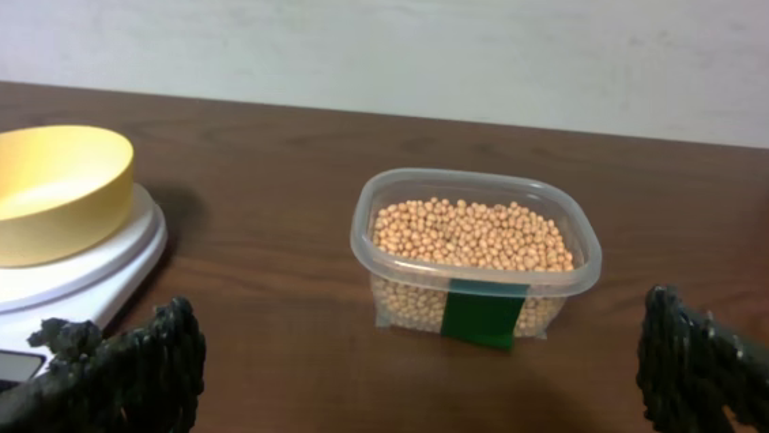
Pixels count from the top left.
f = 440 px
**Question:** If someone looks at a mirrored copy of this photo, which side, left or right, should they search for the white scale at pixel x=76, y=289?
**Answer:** Right.

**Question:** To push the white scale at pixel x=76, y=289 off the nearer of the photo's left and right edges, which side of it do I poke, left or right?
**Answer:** Right.

